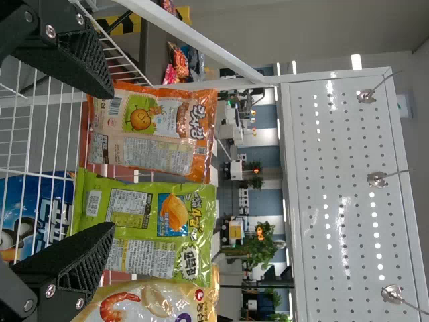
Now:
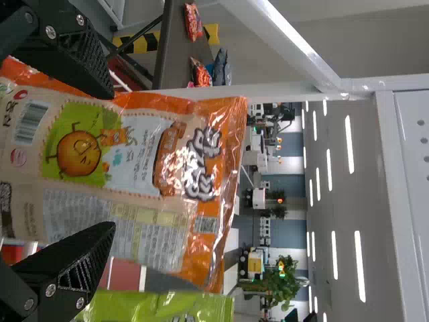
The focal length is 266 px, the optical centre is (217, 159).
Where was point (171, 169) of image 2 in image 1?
[183, 124]
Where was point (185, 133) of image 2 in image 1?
[189, 107]
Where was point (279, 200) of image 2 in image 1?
[256, 171]
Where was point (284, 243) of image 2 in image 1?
[262, 212]
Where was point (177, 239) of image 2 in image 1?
[188, 157]
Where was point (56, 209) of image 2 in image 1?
[130, 146]
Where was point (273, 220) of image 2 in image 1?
[250, 190]
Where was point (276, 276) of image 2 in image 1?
[255, 241]
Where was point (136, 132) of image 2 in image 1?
[165, 108]
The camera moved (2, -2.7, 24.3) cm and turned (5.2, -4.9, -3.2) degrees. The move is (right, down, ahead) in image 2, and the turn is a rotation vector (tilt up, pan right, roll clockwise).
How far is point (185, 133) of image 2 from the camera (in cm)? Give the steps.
Same point in image 1: (189, 107)
Lens distortion: small
Corrected for the turn = (189, 107) rotated by (-5.2, 4.9, 3.2) degrees = (214, 131)
Disparity in x = 214 - 185 = 29 px
Pixels from centre = 214 - 217 = -3 px
Depth = (focal length * move right - pixels from centre * move ahead) / disparity = (266 * 2 - (-3) * 24.3) / 29 = (532 - (-72.9)) / 29 = 604.9 / 29 = 20.9 cm
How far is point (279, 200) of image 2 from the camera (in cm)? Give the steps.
Same point in image 1: (256, 171)
Lens distortion: small
Corrected for the turn = (256, 171) rotated by (-5.2, 4.9, 3.2) degrees = (279, 199)
Disparity in y = 199 - 200 = -1 px, too small to triangulate
Depth ≈ 775.9 cm
